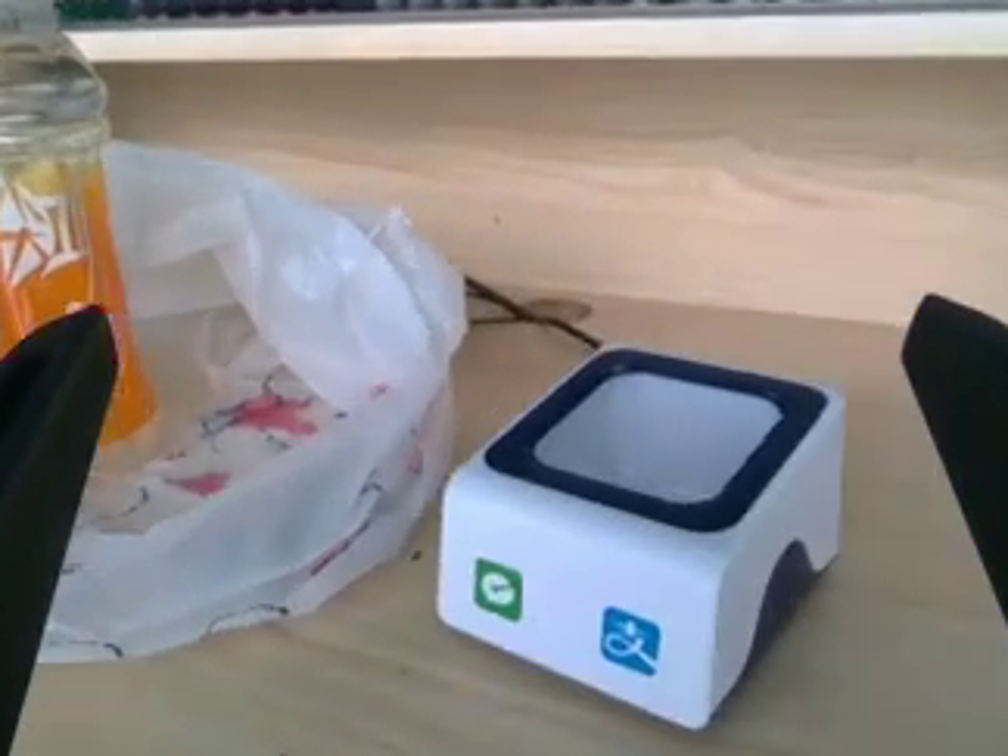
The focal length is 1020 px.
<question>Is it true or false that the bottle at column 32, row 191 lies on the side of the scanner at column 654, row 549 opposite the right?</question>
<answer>true</answer>
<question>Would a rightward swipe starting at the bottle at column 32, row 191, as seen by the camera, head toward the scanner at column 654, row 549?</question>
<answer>yes</answer>
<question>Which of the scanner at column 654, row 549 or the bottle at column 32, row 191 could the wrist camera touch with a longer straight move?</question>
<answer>the bottle</answer>
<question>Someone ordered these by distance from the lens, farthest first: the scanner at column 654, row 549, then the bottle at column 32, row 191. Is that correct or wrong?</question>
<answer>wrong</answer>
